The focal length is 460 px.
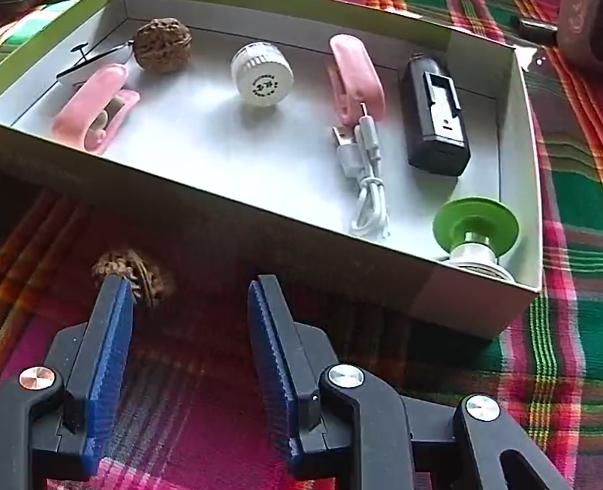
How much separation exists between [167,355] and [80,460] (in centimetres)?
8.2

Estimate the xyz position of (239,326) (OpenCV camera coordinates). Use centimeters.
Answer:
(-2.0, 2.8, 15.5)

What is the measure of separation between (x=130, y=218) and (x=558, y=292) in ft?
0.588

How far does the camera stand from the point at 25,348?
138 mm

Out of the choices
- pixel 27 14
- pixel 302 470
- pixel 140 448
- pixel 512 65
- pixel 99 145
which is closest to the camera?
pixel 302 470

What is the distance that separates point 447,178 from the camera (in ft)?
0.661

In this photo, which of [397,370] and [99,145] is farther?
[99,145]

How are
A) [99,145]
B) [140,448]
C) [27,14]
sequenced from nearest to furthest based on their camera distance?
[140,448]
[99,145]
[27,14]

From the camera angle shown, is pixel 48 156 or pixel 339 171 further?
pixel 339 171

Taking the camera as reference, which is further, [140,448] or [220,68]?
[220,68]

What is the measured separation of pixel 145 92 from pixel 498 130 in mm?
186

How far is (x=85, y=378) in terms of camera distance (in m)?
0.076

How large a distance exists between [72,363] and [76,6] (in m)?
0.215

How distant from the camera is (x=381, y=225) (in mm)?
174

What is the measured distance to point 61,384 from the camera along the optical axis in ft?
0.239

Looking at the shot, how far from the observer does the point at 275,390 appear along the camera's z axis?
0.286 ft

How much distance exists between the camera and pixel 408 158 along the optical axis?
199 millimetres

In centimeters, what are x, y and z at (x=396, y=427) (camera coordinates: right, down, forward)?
(1.7, 3.1, 7.4)

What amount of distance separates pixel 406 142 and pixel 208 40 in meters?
0.133

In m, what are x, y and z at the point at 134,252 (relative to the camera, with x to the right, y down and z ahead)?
(-0.054, 0.003, 0.143)

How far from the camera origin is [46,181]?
0.172 m

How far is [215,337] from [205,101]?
12.3cm

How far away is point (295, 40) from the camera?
246 mm
